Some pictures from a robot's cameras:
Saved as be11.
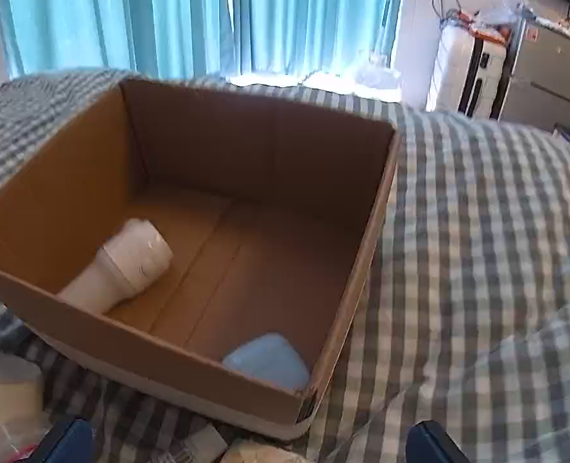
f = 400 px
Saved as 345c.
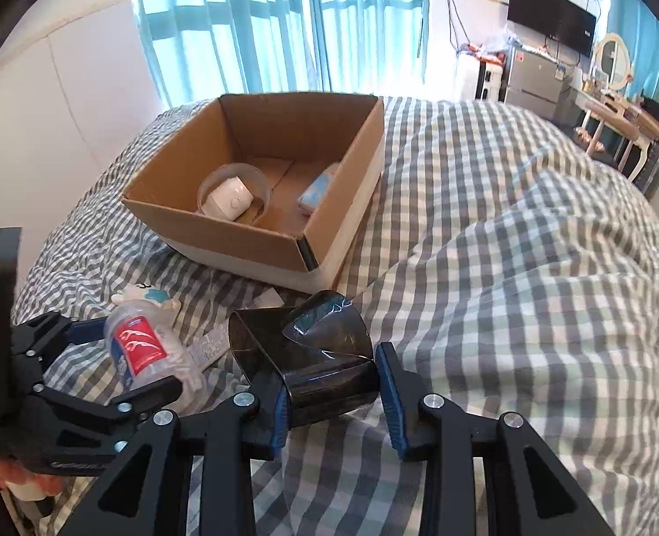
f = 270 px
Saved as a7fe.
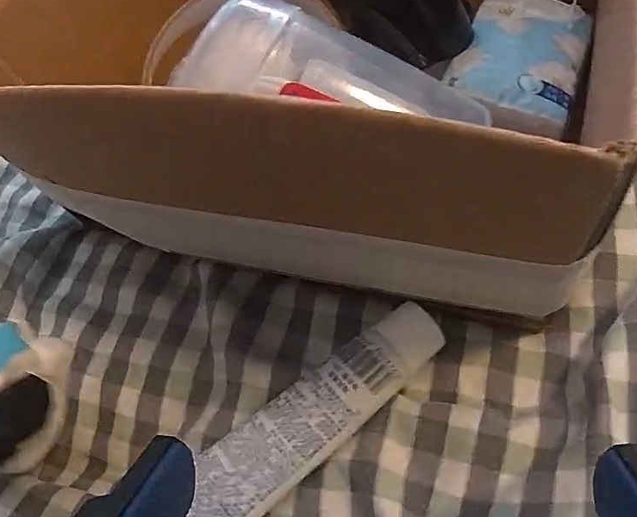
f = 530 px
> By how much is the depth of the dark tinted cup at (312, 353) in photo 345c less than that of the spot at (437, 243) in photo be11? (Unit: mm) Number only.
192
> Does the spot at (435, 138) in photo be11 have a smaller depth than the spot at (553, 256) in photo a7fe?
no
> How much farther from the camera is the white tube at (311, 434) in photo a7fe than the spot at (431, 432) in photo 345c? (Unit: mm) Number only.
94
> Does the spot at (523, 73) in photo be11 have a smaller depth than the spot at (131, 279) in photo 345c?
no
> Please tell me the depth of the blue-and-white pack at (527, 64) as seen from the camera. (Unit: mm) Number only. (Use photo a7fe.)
190
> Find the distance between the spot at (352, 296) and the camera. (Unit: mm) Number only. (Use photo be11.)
173
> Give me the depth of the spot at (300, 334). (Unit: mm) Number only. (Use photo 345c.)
112
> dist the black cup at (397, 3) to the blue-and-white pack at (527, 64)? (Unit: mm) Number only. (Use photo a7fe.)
56
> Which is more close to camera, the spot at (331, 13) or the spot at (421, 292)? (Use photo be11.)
spot at (421, 292)
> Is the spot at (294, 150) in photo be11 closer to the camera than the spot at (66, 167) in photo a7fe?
no
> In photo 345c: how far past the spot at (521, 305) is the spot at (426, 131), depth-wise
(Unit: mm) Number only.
179
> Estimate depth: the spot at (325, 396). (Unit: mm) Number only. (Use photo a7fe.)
163
